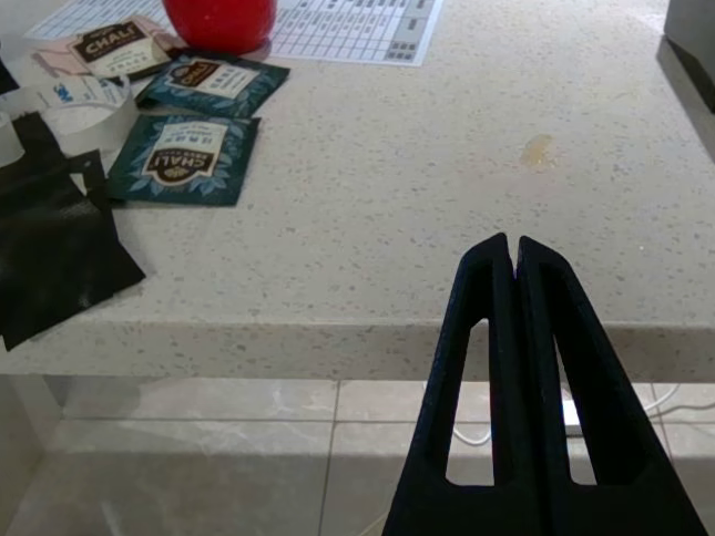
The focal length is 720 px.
farther object (pixel column 450, row 166 | pixel column 228, row 450): pixel column 228, row 450
viewer distance to pixel column 263, row 394 (cm): 141.7
pixel column 711, row 37 distance from viewpoint (cm): 45.9
pixel column 710, row 470 depth (from camera) (cm): 120.9
